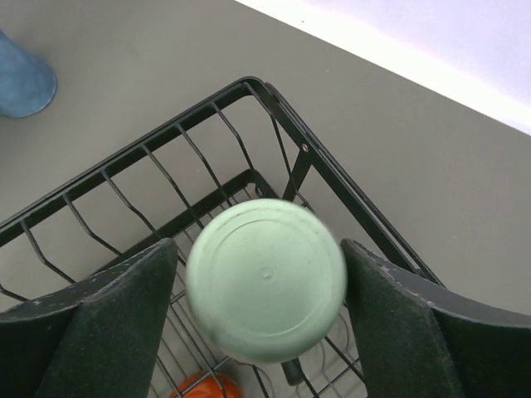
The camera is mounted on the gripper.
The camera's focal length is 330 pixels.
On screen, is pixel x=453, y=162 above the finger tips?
yes
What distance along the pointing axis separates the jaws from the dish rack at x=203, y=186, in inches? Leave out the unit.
8.1
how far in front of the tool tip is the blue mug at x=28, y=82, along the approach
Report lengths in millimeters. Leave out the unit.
304
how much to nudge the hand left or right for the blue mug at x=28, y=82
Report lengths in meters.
0.300 to the left
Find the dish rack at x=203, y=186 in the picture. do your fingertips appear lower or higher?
lower
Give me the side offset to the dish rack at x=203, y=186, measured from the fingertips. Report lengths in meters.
0.076 to the left
